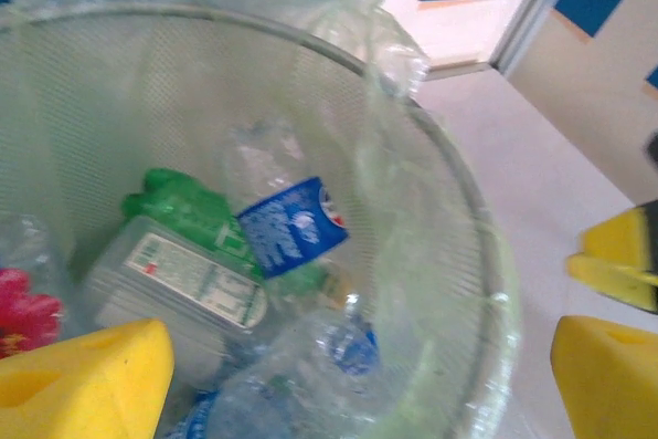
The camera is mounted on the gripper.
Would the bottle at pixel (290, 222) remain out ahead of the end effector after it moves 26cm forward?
No.
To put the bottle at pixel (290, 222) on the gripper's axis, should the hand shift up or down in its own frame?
Down.
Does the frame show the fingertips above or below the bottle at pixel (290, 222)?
Below.
